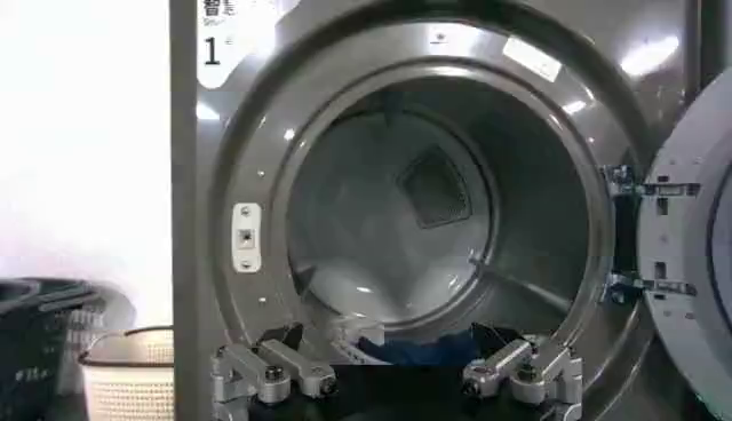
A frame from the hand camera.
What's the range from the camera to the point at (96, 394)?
5.3 inches.

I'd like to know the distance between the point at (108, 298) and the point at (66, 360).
1.1 inches.

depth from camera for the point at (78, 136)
6.5 inches.

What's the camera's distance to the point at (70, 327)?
6.1 inches.

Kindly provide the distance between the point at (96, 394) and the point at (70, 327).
1.5 inches.

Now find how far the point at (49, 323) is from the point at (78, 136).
3.1 inches.

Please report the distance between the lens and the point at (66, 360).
6.1 inches.

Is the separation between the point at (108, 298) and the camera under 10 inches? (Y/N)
Y.

